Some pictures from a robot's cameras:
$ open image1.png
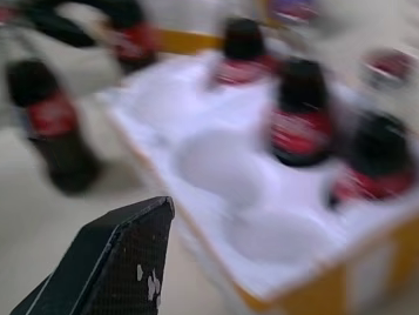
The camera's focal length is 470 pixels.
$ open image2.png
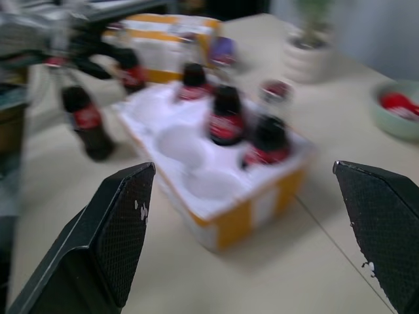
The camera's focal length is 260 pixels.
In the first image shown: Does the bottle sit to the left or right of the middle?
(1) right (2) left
(2) left
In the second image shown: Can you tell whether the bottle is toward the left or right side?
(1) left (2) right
(1) left
